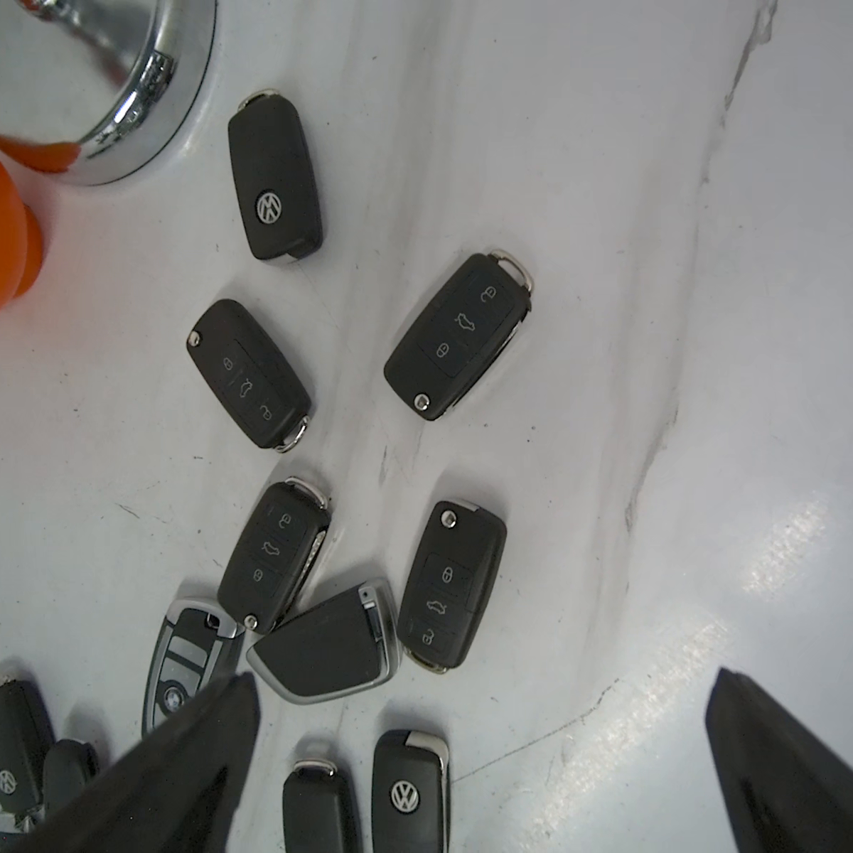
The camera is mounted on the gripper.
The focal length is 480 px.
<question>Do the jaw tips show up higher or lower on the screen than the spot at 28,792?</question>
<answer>higher</answer>
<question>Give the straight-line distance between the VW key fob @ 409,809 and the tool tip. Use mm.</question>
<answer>153</answer>
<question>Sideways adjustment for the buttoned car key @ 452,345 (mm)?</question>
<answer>left: 14</answer>
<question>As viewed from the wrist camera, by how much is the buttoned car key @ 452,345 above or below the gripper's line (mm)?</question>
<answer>up: 29</answer>
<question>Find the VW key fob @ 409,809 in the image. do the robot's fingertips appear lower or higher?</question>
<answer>higher</answer>
